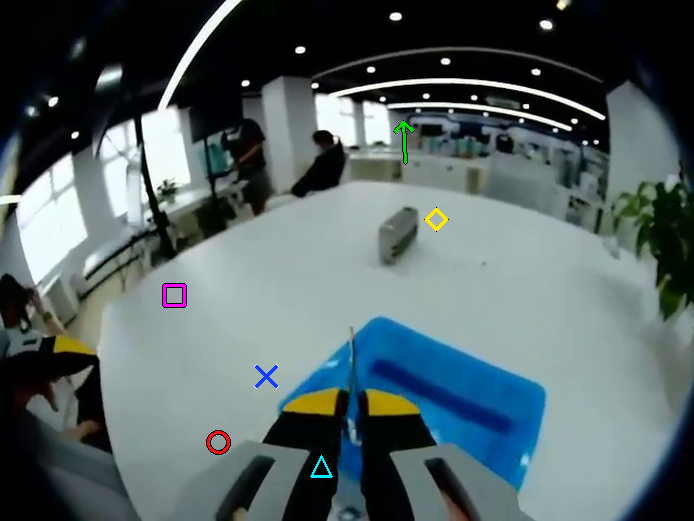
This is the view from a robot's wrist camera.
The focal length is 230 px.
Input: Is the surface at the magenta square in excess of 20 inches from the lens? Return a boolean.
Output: false
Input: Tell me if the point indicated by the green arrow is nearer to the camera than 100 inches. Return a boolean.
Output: false
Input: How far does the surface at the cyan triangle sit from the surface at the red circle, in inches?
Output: 7.3 inches
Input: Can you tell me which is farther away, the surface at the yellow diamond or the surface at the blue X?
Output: the surface at the yellow diamond
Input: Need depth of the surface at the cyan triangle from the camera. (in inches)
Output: 1.9 inches
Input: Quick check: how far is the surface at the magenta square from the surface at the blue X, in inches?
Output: 12.0 inches
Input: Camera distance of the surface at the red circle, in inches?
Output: 5.8 inches
